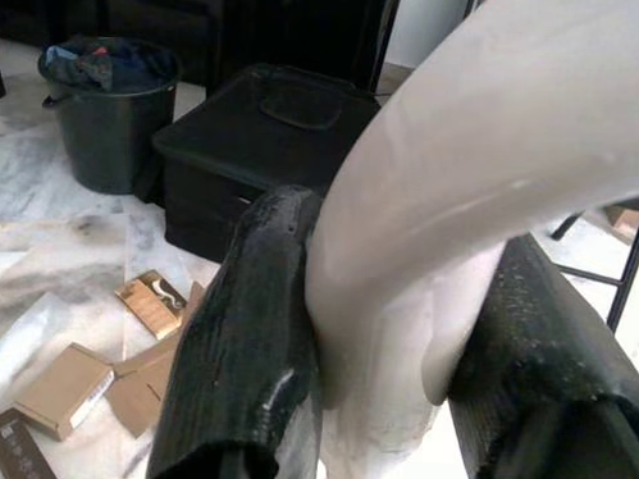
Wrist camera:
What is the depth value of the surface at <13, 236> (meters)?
About 0.973 meters.
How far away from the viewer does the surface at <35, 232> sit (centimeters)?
Approximately 99.0 centimeters.
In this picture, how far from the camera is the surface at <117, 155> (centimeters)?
Somewhere near 102.6 centimeters.
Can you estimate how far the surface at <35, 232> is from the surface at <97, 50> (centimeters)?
I get 38.8 centimeters.
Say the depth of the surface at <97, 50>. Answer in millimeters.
1011 millimeters or so.
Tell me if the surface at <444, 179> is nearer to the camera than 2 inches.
no
